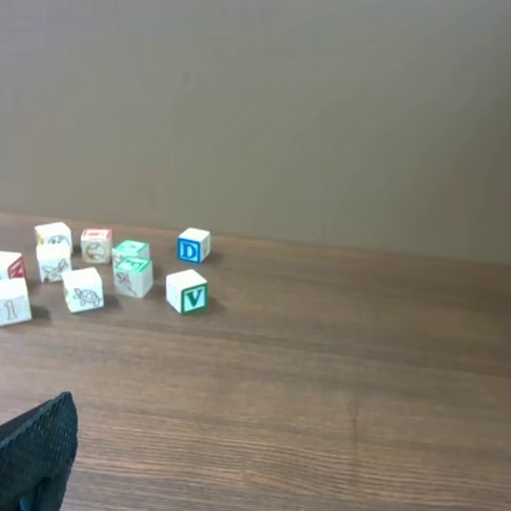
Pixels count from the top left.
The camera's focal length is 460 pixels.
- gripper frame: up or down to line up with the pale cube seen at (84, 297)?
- Down
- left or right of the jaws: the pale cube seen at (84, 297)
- Left
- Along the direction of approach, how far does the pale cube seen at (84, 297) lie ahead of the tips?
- Approx. 0.300 m
